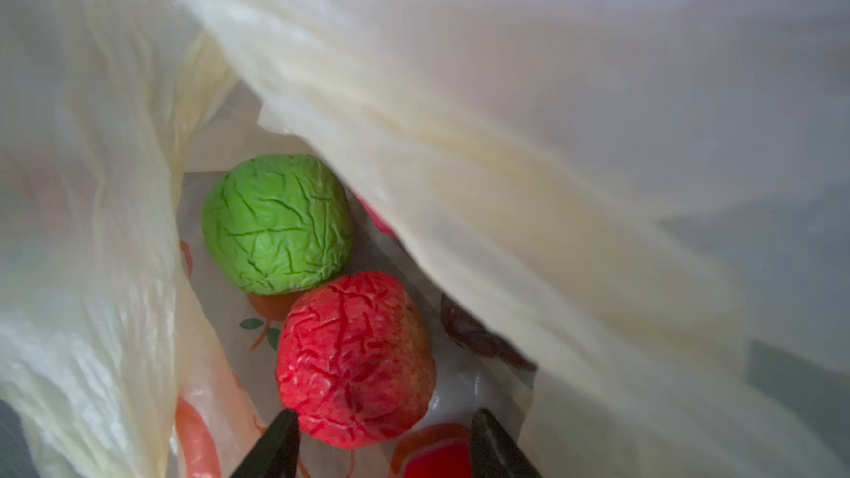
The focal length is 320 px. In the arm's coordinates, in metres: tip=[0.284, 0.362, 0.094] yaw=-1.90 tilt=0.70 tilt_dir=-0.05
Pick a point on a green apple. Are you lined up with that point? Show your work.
Green apple: at (277, 230)
Going straight down, the gripper lands at: (406, 408)
Gap right in the image: about -0.047 m
Gap up in the image: about 0.057 m
Image right, in the arm's axes = (cos(yaw), sin(yaw)) = (cos(-1.90), sin(-1.90)) = (-0.323, -0.946)
Image up, in the arm's axes = (-sin(yaw), cos(yaw)) = (0.946, -0.323)
Move = gap right * image right + gap up * image up = -0.047 * (-0.323, -0.946) + 0.057 * (0.946, -0.323) = (0.069, 0.026) m
Goal = tip + move = (0.284, 0.362) + (0.069, 0.026) = (0.353, 0.388) m
Length of the move = sqrt(0.069^2 + 0.026^2) = 0.074 m
Lined up (within 0.02 m)? 0.074 >= 0.02, so no
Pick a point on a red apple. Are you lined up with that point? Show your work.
Red apple: at (355, 358)
Going straight down, the gripper lands at: (406, 408)
Gap right in the image: about -0.016 m
Gap up in the image: about 0.016 m
Image right, in the arm's axes = (cos(yaw), sin(yaw)) = (cos(-1.90), sin(-1.90)) = (-0.323, -0.946)
Image up, in the arm's axes = (-sin(yaw), cos(yaw)) = (0.946, -0.323)
Move = gap right * image right + gap up * image up = -0.016 * (-0.323, -0.946) + 0.016 * (0.946, -0.323) = (0.020, 0.010) m
Goal = tip + move = (0.284, 0.362) + (0.020, 0.010) = (0.304, 0.372) m
Length of the move = sqrt(0.020^2 + 0.010^2) = 0.022 m
Lined up (within 0.02 m)? 0.022 >= 0.02, so no
